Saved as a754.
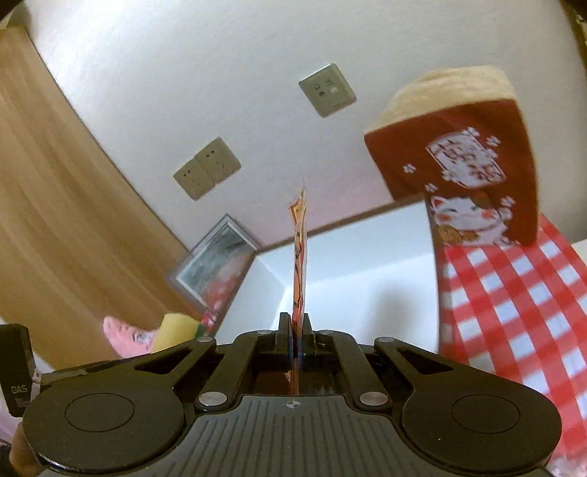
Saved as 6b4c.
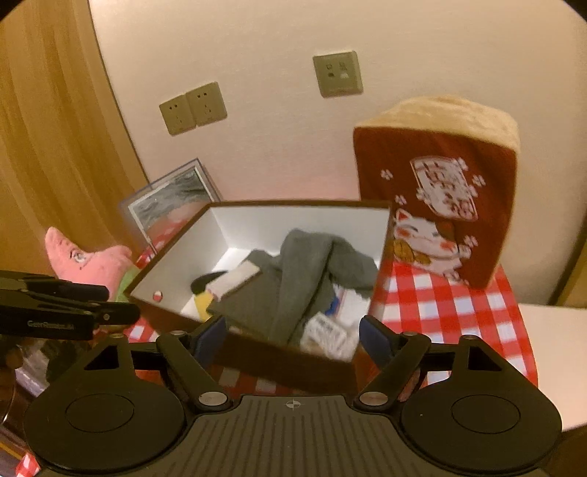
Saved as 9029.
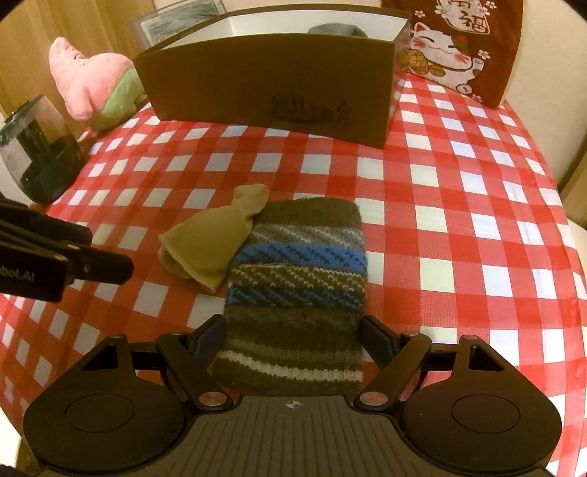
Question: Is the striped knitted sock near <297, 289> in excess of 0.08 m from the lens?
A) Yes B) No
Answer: A

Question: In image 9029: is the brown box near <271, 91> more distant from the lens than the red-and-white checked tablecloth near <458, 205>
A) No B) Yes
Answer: B

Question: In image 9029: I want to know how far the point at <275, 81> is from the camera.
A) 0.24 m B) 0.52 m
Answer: A

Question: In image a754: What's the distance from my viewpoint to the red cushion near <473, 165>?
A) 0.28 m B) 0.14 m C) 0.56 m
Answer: A

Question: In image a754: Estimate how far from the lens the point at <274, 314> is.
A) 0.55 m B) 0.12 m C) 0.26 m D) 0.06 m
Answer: A

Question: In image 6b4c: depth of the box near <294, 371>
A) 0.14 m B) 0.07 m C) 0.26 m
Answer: C

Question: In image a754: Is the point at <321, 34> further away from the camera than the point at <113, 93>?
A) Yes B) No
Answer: B

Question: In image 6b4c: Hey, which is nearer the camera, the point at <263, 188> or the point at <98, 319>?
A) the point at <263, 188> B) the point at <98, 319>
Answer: B

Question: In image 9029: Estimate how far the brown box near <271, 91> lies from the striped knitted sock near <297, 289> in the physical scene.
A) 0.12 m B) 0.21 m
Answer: B

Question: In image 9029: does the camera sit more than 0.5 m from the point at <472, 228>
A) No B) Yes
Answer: A

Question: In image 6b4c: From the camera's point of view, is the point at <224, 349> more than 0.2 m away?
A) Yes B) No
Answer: A

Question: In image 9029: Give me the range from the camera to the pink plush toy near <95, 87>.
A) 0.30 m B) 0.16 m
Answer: A

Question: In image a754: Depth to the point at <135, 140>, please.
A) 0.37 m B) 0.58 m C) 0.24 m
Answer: B

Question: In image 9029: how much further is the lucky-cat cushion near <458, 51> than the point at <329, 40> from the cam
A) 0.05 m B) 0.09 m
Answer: B

